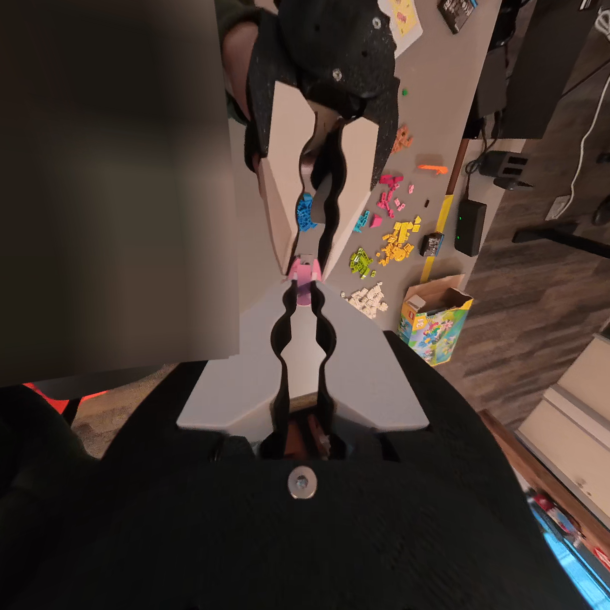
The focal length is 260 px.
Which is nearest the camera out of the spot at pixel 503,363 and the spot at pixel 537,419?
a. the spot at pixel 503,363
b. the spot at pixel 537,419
a
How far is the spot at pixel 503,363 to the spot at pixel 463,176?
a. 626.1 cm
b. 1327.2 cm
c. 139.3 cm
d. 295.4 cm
d
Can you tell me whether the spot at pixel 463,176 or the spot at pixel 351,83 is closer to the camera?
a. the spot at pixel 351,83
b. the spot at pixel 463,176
a
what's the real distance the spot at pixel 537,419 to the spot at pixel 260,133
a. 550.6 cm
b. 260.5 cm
a
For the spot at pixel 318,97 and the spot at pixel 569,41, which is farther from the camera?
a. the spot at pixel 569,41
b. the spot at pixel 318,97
a
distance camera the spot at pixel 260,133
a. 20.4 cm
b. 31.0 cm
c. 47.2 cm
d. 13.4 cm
d
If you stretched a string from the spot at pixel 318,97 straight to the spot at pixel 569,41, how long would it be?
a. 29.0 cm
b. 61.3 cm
b
